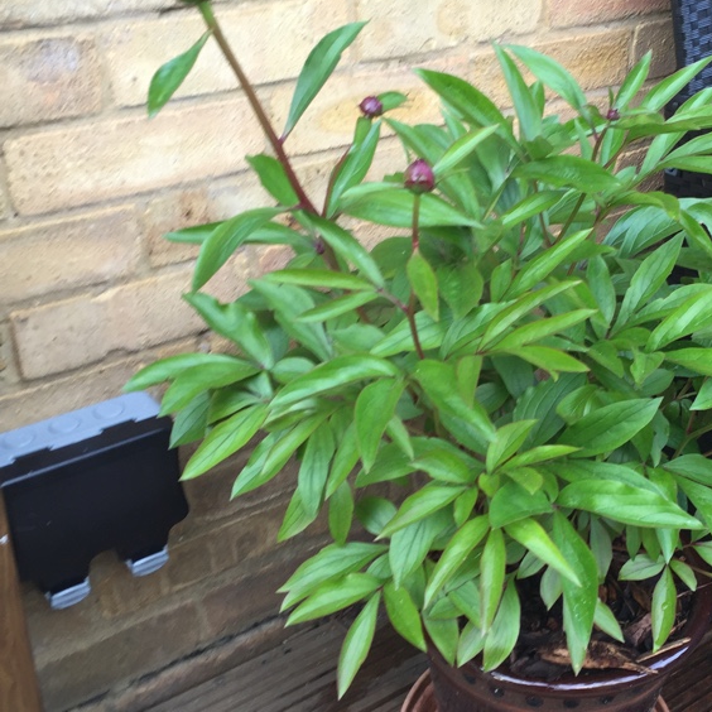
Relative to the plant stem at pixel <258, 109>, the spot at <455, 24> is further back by 0.413 m.
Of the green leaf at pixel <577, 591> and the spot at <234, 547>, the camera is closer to the green leaf at pixel <577, 591>.
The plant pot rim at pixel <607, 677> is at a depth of 1.000 m.
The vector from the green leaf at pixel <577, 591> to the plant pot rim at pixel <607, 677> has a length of 0.138 m.
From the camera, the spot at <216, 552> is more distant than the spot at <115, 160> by 0.179 m.
